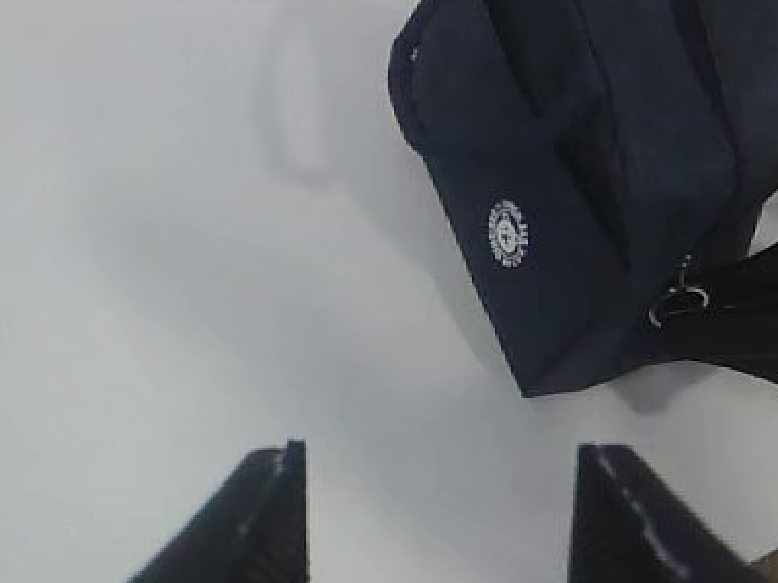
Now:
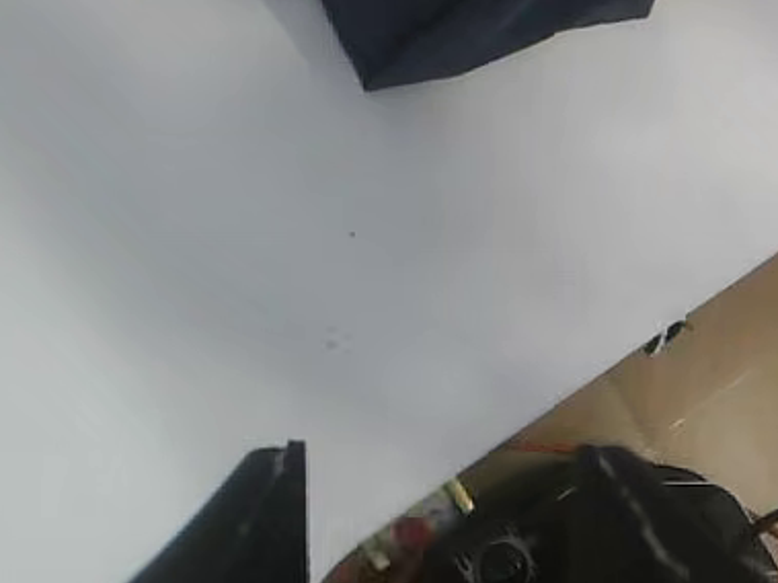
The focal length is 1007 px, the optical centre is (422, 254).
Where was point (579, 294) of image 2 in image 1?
hidden
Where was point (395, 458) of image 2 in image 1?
out of view
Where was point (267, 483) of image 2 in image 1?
on the gripper
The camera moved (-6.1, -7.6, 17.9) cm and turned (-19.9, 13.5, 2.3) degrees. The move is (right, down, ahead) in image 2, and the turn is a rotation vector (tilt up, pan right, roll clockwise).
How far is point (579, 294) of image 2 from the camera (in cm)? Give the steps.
Same point in image 1: hidden, so can't triangulate
Depth by eye ≈ 38.2 cm
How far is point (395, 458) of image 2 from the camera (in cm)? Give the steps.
Same point in image 1: out of view, so can't triangulate
Depth by eye ≈ 35.6 cm
